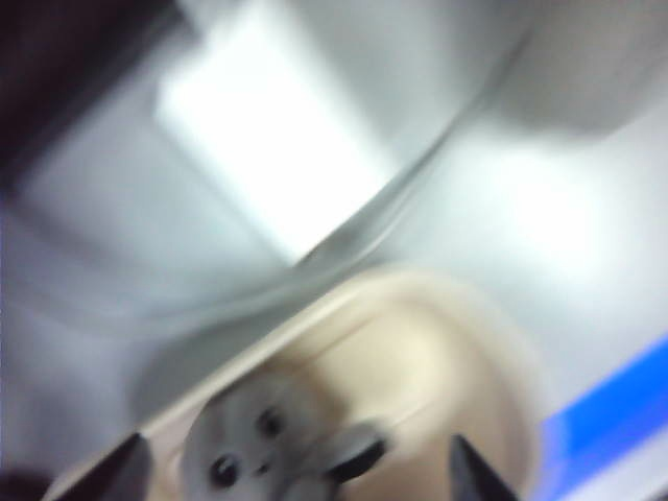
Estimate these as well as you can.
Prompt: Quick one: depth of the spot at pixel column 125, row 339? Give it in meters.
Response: Its depth is about 0.204 m.

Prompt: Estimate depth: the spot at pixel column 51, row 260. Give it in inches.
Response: Maybe 7.6 in.

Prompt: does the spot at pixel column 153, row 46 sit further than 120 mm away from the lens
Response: yes

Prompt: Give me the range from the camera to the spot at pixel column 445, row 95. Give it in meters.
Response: The spot at pixel column 445, row 95 sits about 0.183 m away.

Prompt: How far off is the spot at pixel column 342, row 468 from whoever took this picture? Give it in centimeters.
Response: I'd estimate 17.5 cm.

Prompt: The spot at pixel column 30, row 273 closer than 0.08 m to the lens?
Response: no

